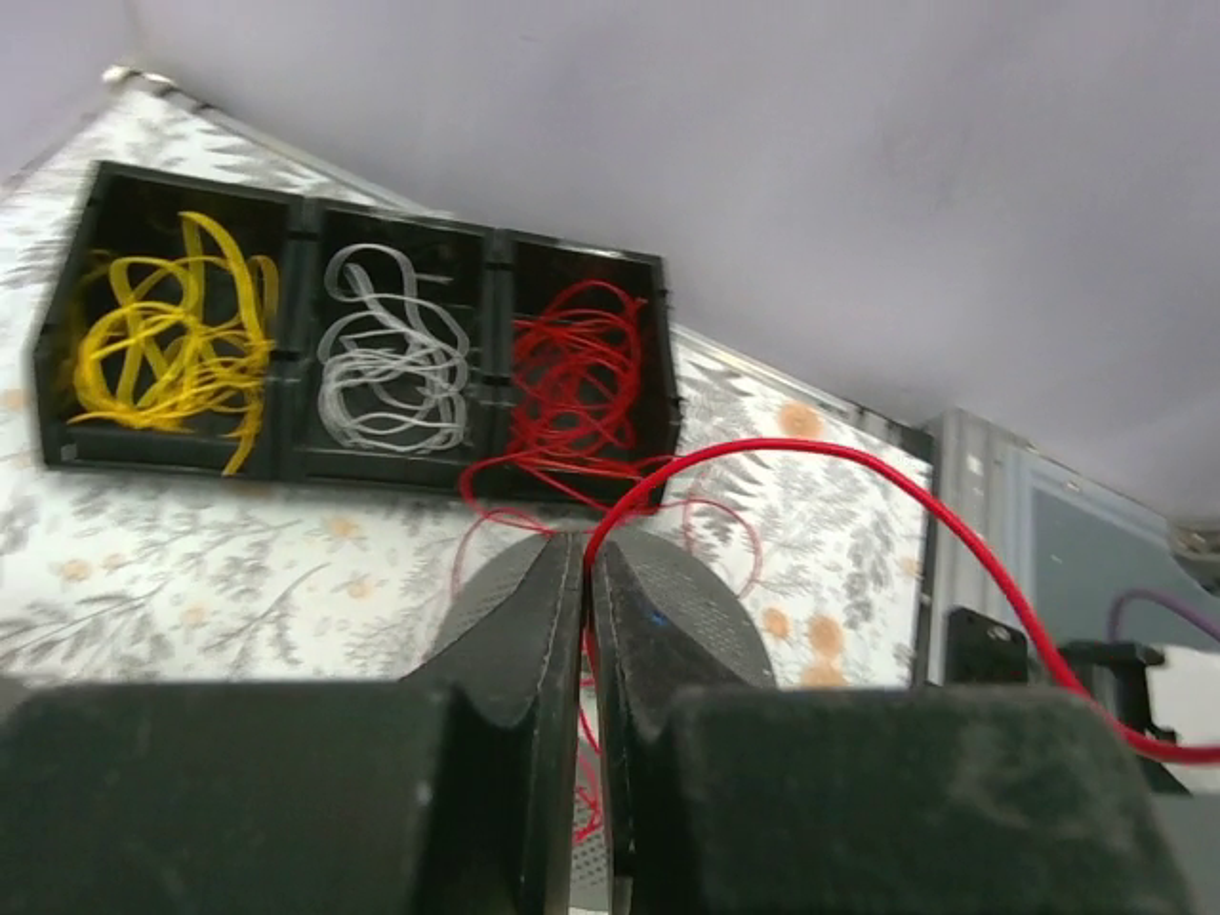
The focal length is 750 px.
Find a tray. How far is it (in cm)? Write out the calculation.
Pixel: (286, 467)
Edge pixels: (45, 314), (672, 359)
Apparent size = √((672 - 45)² + (359 - 314)²) = 629 px
True size ≈ 35.9 cm
Distance from the camera = focal length · true size / apparent size = 750 · 35.9 / 629 = 42.8 cm
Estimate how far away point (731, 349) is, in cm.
63.4
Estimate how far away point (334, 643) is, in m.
0.43
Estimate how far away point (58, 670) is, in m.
0.39
